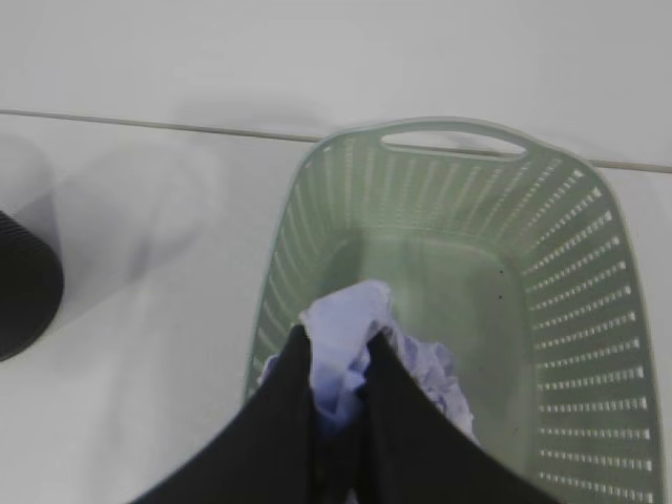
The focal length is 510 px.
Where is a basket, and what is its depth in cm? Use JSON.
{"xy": [572, 348], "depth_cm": 25.3}
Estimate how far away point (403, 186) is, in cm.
26.3
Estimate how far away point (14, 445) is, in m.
0.260
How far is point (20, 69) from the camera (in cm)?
34.2
